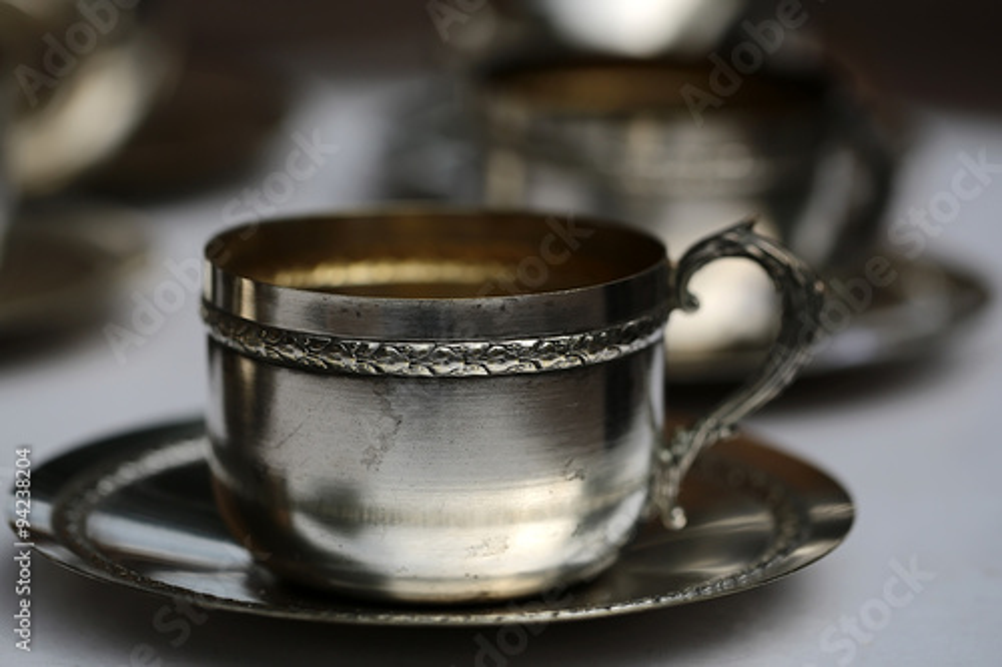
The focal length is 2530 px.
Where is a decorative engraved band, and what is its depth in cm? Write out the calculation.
Pixel: (431, 353)
Endpoints: (211, 337), (660, 341)
Apparent size = sqrt((660 - 211)^2 + (341 - 337)^2) = 449 px
Physical size: about 7.4 cm
Depth = focal length * physical size / apparent size = 2530 * 7.4 / 449 = 41.7 cm
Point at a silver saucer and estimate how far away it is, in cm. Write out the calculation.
Pixel: (207, 565)
Endpoints: (33, 529), (838, 541)
Apparent size = sqrt((838 - 33)^2 + (541 - 529)^2) = 805 px
Physical size: about 14.7 cm
Depth = focal length * physical size / apparent size = 2530 * 14.7 / 805 = 46.2 cm
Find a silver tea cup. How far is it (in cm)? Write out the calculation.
Pixel: (455, 397)
Endpoints: (209, 421), (804, 355)
Apparent size = sqrt((804 - 209)^2 + (421 - 355)^2) = 599 px
Physical size: about 10.0 cm
Depth = focal length * physical size / apparent size = 2530 * 10.0 / 599 = 42.2 cm
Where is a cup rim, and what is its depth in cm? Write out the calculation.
Pixel: (439, 311)
Endpoints: (207, 275), (668, 279)
Apparent size = sqrt((668 - 207)^2 + (279 - 275)^2) = 461 px
Physical size: about 7.7 cm
Depth = focal length * physical size / apparent size = 2530 * 7.7 / 461 = 42.3 cm
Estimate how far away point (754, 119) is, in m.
0.581
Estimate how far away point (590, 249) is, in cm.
47.6
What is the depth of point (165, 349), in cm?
61.6
